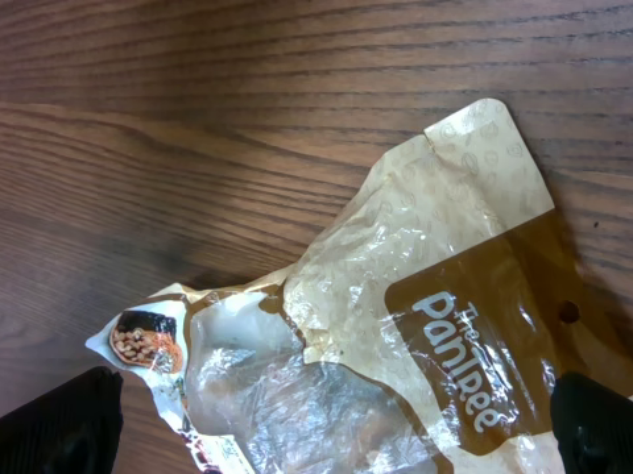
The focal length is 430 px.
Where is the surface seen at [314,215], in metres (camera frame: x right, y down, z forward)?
(0.000, -0.010, 0.192)

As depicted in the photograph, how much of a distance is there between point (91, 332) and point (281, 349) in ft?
0.59

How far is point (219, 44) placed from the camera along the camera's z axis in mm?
193

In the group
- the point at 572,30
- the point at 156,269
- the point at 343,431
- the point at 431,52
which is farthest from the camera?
the point at 156,269

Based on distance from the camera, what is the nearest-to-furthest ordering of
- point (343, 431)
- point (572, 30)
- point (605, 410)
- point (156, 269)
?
point (605, 410)
point (572, 30)
point (343, 431)
point (156, 269)

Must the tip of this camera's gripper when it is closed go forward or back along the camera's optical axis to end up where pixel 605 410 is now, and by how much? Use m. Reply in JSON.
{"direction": "back", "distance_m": 0.022}

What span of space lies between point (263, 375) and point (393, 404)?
2.36 inches

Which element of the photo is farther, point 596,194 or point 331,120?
point 331,120

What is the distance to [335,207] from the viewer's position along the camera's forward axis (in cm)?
18.6

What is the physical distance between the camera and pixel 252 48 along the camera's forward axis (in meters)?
0.18

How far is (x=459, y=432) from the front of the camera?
14.8 cm

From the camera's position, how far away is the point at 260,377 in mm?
189

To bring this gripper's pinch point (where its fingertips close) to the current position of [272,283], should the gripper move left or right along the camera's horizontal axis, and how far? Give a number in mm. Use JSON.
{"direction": "left", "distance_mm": 26}

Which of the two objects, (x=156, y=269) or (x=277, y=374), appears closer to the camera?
(x=277, y=374)

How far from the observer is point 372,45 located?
0.16 meters

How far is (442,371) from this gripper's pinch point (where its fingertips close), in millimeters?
63

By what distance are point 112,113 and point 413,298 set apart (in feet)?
0.62

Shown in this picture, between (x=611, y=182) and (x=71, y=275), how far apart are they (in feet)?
1.00

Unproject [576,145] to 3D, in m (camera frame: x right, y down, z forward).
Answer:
(0.087, -0.031, 0.136)

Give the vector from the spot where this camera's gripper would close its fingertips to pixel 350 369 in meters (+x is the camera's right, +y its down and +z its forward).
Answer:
(0.007, 0.017, 0.071)

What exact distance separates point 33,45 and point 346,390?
0.840 ft

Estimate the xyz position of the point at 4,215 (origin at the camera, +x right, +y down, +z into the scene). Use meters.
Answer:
(-0.217, -0.015, 0.312)

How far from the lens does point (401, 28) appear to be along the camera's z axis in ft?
0.51

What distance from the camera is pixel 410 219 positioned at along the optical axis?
14.3 cm

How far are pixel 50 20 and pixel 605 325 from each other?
0.991ft

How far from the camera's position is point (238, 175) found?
20.7 cm

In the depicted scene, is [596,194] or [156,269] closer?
[596,194]
